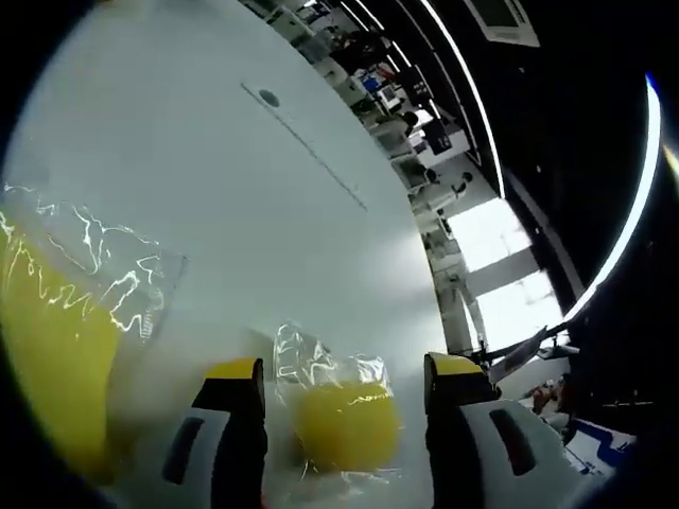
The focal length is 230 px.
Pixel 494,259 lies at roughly 4114 millimeters from the camera.
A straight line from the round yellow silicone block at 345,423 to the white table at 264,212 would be 170 millimeters long.
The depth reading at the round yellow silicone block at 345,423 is 110 millimeters.
